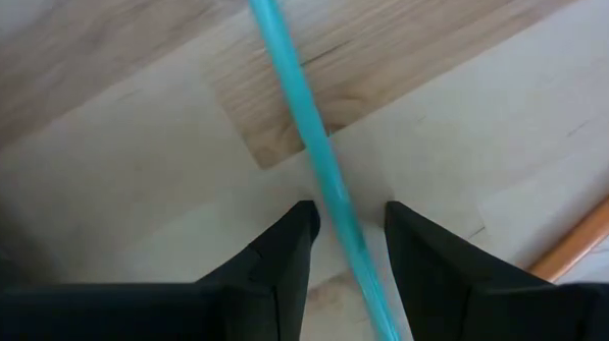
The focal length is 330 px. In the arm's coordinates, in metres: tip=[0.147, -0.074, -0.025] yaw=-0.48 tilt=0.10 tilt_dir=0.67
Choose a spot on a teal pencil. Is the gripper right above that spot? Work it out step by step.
Teal pencil: at (318, 158)
Spot straight below the gripper: (346, 218)
Gap right in the picture ~ -0.010 m
Gap up in the picture ~ 0.023 m
Picture right, in the arm's axes = (cos(yaw), sin(yaw)) = (cos(-0.48), sin(-0.48)) = (0.887, -0.462)
Picture up, in the arm's axes = (-sin(yaw), cos(yaw)) = (0.462, 0.887)
Move = gap right * picture right + gap up * picture up = -0.010 * (0.887, -0.462) + 0.023 * (0.462, 0.887) = (0.002, 0.025) m
Goal = tip + move = (0.147, -0.074) + (0.002, 0.025) = (0.149, -0.049) m
Distance to move = sqrt(0.002**2 + 0.025**2) = 0.025 m
Lined up (within 0.02 m)? 0.025 >= 0.02, so no
